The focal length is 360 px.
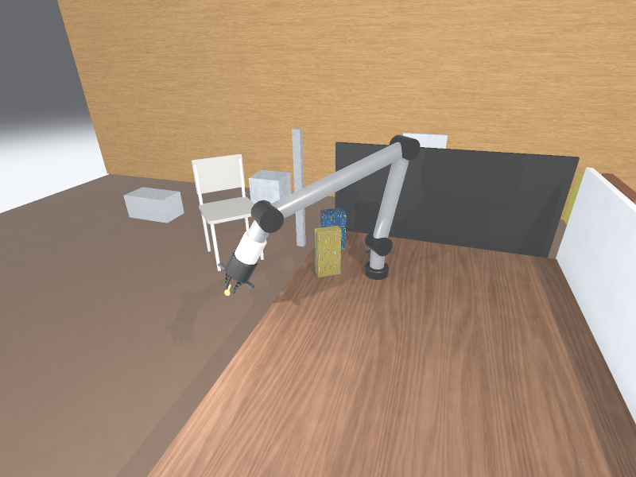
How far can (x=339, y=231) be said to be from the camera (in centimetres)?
126.5

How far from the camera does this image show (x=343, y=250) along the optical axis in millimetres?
1505

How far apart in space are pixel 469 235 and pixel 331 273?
0.739 meters

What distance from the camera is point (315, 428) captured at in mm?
797

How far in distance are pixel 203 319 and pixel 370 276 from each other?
1.589m

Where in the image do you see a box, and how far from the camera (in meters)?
(327,250), 1.287 meters

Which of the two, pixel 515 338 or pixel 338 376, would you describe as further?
pixel 515 338

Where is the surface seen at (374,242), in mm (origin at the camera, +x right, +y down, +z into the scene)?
(195, 12, 1259)

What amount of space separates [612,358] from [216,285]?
2.469 metres

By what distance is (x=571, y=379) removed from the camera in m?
0.906

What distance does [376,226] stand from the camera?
1257 mm

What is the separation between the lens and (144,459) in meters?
1.632

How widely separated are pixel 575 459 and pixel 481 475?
0.661 ft

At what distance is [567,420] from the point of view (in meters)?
0.805

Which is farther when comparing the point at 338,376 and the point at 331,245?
the point at 331,245

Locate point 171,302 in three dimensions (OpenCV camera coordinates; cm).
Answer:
(-107.9, 47.1, 266.2)

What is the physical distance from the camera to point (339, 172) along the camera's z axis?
1.054m

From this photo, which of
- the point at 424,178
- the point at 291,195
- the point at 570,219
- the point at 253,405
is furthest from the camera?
the point at 424,178
